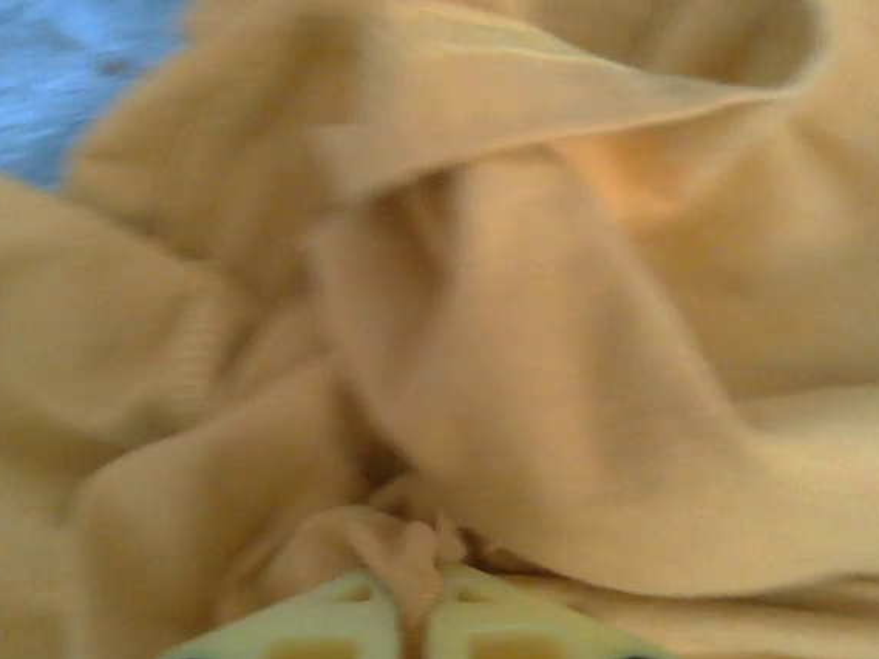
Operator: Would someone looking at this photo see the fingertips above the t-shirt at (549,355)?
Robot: No.
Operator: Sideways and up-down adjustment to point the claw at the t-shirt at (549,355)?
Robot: To point right at the t-shirt at (549,355), I need to shift 23 millimetres right and 30 millimetres up.
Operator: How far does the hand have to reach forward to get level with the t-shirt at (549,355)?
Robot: Projected onto the approach axis, the distance from the fingertips to the t-shirt at (549,355) comes to 24 millimetres.
